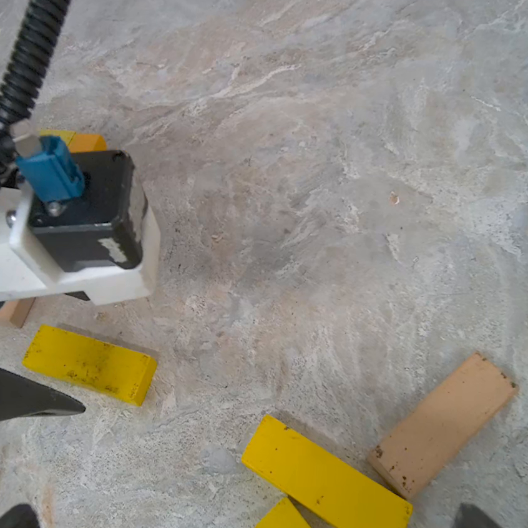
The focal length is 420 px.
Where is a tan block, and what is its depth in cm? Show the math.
Pixel: (474, 392)
Opposite edges: (386, 480), (497, 369)
Size in pixels = sqrt((497 - 386)^2 + (480 - 369)^2) = 157 px
Physical size ≈ 9.0 cm
Distance = focal length * physical size / size in pixels = 420 * 9.0 / 157 = 24.1 cm
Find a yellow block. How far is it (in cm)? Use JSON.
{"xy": [353, 501], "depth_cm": 22.5}
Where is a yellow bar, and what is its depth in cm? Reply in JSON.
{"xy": [66, 356], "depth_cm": 28.9}
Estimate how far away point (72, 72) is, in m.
0.463
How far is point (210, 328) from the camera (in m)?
0.298
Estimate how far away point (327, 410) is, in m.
0.261
